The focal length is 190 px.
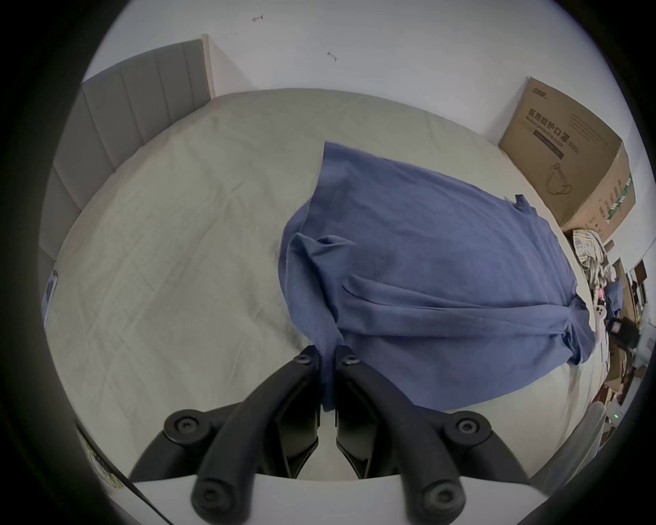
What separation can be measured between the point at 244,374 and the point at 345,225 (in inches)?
6.70

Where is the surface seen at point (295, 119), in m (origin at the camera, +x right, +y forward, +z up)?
(-0.077, 0.363, 0.332)

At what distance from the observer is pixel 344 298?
0.522 feet

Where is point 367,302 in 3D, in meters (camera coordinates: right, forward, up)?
(0.033, 0.160, -0.033)

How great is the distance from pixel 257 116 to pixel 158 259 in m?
0.432

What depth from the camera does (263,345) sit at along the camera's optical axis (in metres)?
0.139

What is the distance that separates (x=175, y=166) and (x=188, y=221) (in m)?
0.186

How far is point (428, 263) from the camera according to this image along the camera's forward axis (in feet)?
0.619

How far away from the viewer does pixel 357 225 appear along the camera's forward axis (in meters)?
0.203

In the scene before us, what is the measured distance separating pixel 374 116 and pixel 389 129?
0.318 ft

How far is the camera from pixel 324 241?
0.188 metres

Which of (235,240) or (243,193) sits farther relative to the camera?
(243,193)

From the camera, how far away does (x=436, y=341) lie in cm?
15.1

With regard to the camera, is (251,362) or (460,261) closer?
(251,362)

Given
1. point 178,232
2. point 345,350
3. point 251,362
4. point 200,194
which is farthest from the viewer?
point 200,194

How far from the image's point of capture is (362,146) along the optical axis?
30.7cm

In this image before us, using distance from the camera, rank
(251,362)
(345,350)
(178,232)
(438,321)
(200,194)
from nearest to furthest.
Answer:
1. (345,350)
2. (251,362)
3. (438,321)
4. (178,232)
5. (200,194)

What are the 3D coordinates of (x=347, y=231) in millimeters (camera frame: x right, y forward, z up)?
(20, 197, 32)

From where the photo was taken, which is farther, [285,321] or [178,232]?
[178,232]

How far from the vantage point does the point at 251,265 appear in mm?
172

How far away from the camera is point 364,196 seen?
227 mm

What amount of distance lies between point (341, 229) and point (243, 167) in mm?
184
